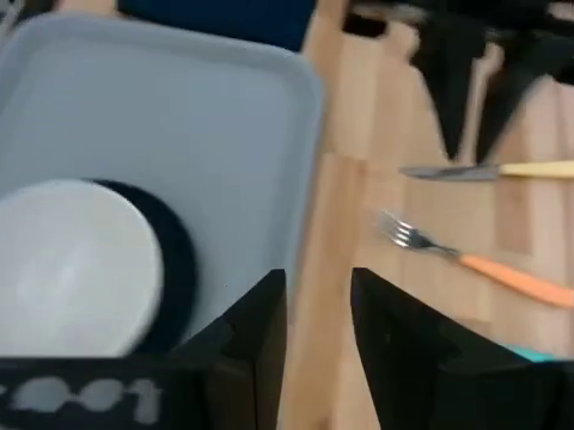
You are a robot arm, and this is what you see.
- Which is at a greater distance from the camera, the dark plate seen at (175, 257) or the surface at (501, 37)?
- the dark plate seen at (175, 257)
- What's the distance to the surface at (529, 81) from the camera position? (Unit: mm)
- 223 mm
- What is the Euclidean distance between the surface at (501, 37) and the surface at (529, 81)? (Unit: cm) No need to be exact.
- 3 cm
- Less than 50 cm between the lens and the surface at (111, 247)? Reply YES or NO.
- YES
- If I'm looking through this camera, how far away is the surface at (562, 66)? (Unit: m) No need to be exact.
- 0.22 m
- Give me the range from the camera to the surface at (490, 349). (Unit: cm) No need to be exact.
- 6 cm
